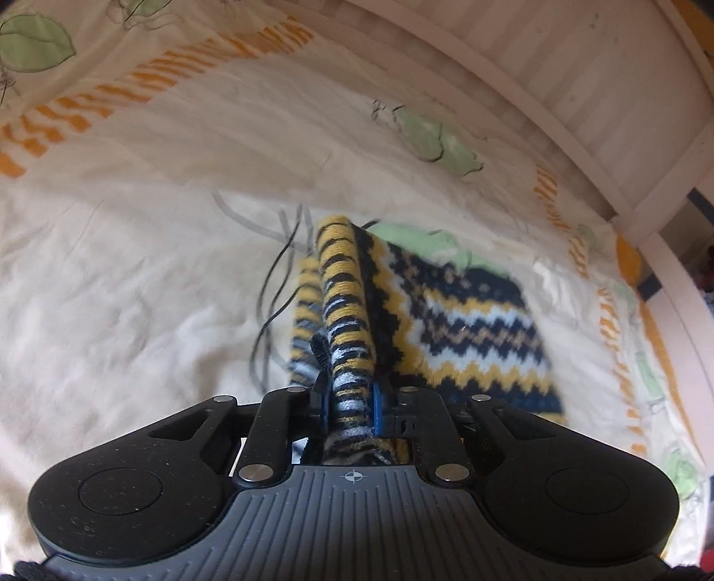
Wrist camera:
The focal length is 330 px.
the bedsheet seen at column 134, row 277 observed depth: 15.7 centimetres
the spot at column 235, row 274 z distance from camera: 19.5 centimetres
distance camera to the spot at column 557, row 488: 4.8 centimetres
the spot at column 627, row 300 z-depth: 62.7 centimetres
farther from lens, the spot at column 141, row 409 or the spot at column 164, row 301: the spot at column 164, row 301
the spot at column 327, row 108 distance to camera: 43.6 centimetres
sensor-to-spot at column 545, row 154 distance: 92.4 centimetres
